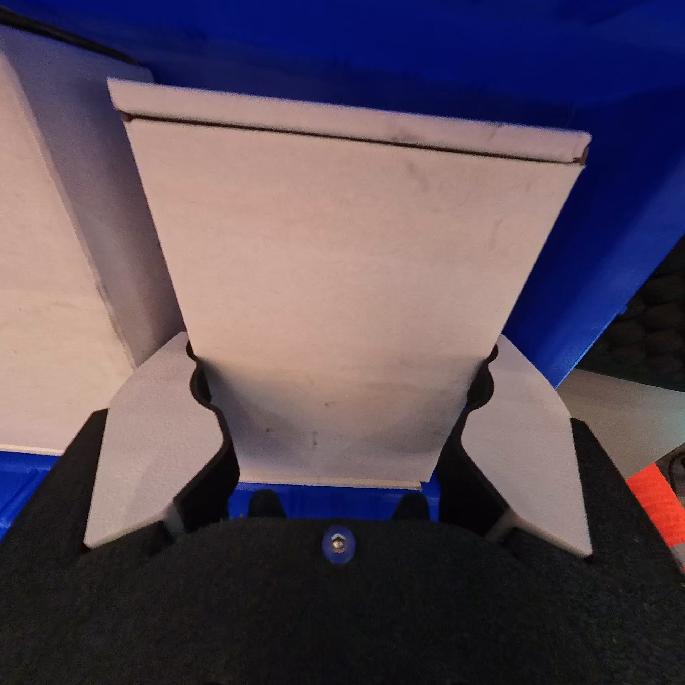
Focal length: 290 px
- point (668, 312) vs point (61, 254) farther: point (668, 312)
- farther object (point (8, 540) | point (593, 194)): point (593, 194)
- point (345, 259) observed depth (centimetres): 8.1
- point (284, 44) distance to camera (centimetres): 9.2
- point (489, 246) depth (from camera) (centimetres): 7.8
